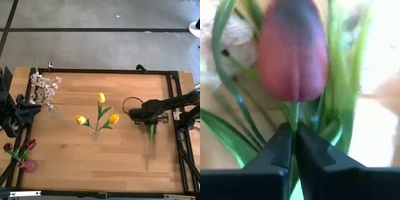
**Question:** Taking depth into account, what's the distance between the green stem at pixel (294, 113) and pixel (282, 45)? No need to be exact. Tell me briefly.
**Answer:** Best guess: 4 cm.

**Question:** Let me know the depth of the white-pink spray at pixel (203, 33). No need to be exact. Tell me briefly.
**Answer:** The white-pink spray at pixel (203, 33) sits about 9 cm away.

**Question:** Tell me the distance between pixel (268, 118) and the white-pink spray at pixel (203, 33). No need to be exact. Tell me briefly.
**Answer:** Roughly 6 cm in a straight line.

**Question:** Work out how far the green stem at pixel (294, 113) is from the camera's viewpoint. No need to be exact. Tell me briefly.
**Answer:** The depth is 10 cm.

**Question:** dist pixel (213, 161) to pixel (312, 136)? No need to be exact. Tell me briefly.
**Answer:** Just about 7 cm.

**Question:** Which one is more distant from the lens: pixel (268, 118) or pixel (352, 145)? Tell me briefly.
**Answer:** pixel (352, 145)

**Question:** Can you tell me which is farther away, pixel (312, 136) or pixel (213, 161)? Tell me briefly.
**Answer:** Pixel (213, 161), I'd say.

